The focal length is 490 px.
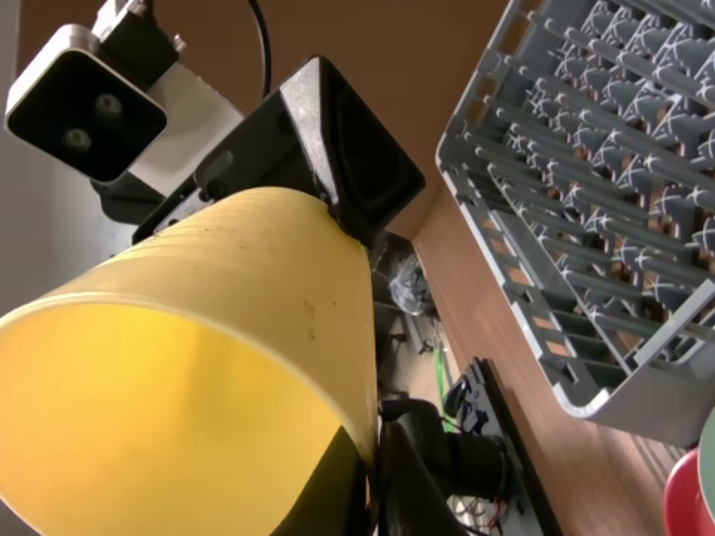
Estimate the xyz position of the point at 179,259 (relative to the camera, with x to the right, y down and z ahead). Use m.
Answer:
(-0.032, -0.001, 0.087)

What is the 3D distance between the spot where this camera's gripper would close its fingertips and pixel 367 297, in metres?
0.04

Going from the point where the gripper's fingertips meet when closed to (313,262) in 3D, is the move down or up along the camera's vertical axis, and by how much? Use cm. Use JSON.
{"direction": "up", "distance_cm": 3.6}

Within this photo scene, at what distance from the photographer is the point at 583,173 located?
497 millimetres

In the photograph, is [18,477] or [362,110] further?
[362,110]

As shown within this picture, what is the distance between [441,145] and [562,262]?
0.28 m

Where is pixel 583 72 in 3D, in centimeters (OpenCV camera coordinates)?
(25.8, -22.3, 54.0)

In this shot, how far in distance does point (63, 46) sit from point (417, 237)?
0.82m

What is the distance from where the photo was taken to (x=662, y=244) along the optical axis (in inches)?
15.28

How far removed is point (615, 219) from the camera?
0.40 meters

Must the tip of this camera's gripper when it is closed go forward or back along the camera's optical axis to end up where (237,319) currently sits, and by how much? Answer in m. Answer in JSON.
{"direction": "back", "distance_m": 0.020}

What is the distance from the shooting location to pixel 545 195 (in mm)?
552

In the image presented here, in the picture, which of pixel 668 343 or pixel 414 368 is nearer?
pixel 668 343

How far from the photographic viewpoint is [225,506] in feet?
0.39

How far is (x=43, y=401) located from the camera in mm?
103

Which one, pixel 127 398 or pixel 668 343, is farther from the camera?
pixel 668 343

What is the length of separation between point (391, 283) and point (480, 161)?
172.4 cm

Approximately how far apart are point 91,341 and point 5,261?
287.1 centimetres

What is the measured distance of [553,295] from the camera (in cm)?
46.5

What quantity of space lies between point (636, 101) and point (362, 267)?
0.43 meters

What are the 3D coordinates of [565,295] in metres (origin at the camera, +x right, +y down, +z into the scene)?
(0.203, 0.027, 0.466)

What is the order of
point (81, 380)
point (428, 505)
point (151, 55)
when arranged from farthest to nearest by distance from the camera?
point (151, 55) → point (81, 380) → point (428, 505)

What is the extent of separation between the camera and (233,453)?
130 mm

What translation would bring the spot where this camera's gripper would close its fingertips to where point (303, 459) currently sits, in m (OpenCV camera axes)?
(-0.017, 0.016, 0.033)

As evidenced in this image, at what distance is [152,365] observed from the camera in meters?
0.13

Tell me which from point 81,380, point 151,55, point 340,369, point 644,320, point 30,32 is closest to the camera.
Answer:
point 340,369

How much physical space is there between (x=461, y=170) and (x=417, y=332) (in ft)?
6.48
